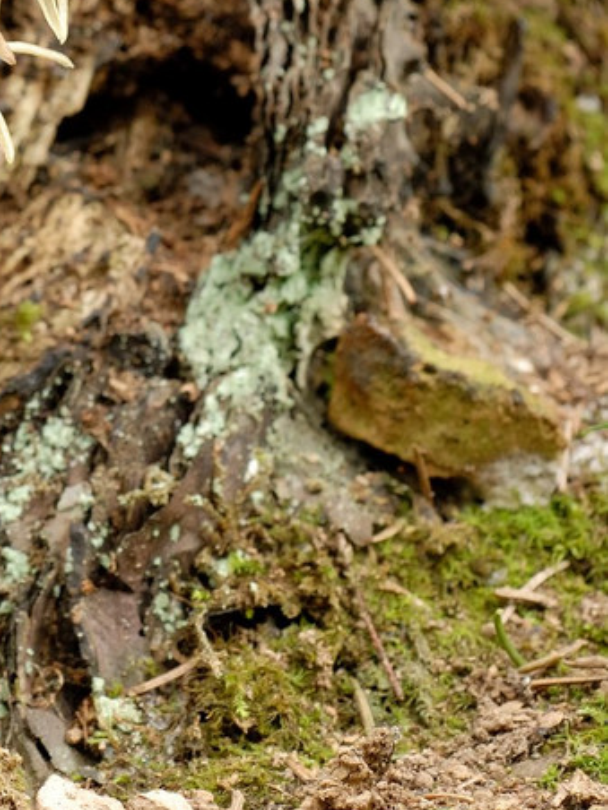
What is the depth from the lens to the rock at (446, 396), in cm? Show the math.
Edge pixels: (335, 348), (555, 458)
Actual span across the line of sight ≈ 3.5 cm
Apparent span = √((555 - 335)² + (458 - 348)²) = 246 px
Focal length ≈ 3970 px
Depth = focal length × actual span / apparent span = 3970 × 3.5 / 246 = 56.5 cm
